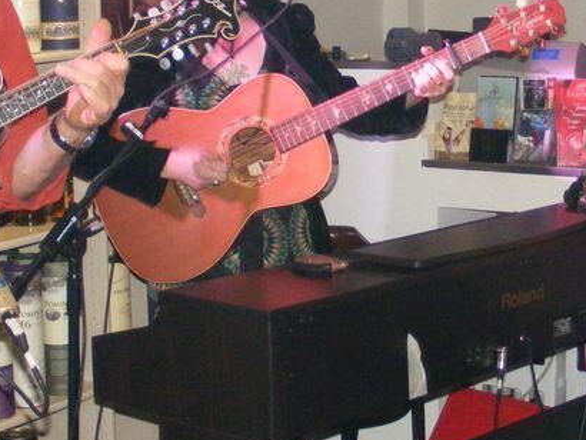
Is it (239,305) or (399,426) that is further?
(399,426)

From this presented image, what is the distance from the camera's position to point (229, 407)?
7.99 ft

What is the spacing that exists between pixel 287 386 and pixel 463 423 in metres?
1.04

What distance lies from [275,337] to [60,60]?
1.12 metres

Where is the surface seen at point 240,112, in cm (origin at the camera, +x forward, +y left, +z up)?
(289, 11, 22)

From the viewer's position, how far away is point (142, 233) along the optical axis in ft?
9.76

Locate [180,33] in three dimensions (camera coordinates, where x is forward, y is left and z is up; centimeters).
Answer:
(199, 16, 26)

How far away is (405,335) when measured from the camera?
2554mm

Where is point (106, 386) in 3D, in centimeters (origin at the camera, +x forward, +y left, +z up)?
(266, 34, -31)

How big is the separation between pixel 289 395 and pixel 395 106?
2.67 ft

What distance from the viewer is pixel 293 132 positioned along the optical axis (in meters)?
2.87

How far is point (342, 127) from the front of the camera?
9.70 feet

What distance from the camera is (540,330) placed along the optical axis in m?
2.84

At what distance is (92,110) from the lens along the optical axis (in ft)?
6.03

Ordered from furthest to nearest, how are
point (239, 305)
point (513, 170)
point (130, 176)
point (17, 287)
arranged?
point (513, 170)
point (130, 176)
point (239, 305)
point (17, 287)

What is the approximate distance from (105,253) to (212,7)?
1.51 m

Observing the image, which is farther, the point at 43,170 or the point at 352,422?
the point at 352,422

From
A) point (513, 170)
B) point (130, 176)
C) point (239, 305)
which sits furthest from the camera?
point (513, 170)

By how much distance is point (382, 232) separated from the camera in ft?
12.5

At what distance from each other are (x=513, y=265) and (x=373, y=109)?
0.43 meters

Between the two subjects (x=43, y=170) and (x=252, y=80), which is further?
(x=252, y=80)

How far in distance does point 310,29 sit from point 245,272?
1.85 feet

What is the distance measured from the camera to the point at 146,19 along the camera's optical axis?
2.11m
